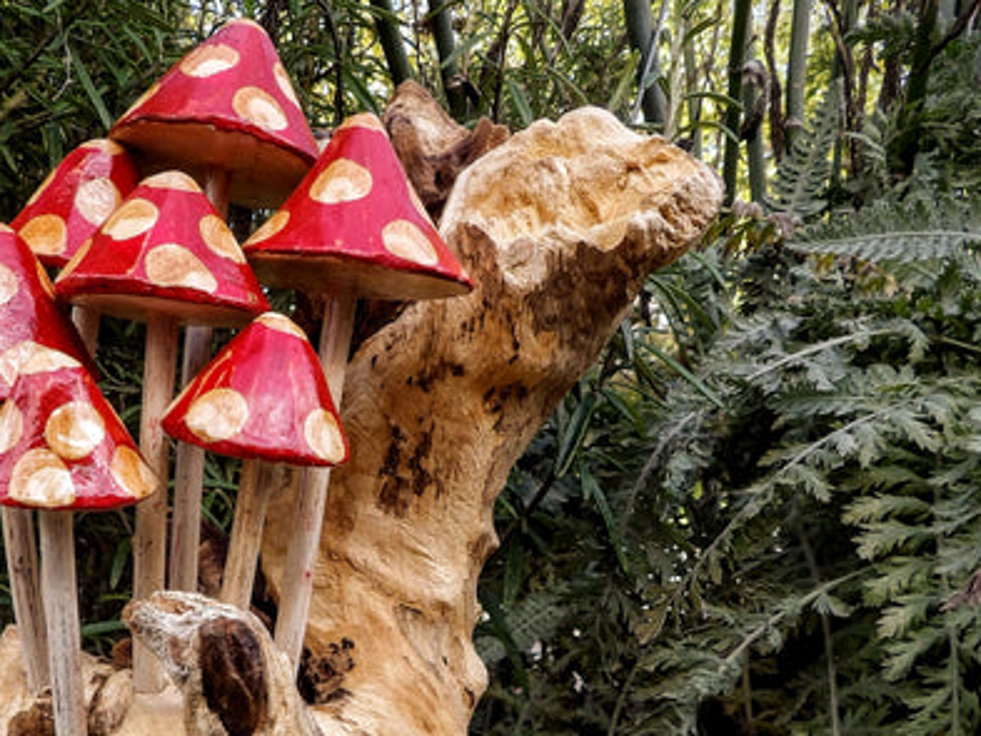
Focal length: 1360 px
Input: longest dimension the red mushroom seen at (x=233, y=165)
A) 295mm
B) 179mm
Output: B)
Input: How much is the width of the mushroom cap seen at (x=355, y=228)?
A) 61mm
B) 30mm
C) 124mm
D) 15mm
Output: A)
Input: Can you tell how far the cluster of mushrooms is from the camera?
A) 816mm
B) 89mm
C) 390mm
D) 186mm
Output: C)
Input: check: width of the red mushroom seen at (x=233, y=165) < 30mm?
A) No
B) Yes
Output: A)
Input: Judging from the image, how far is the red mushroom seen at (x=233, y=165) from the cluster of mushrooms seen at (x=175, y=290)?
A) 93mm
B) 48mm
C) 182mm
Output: A)
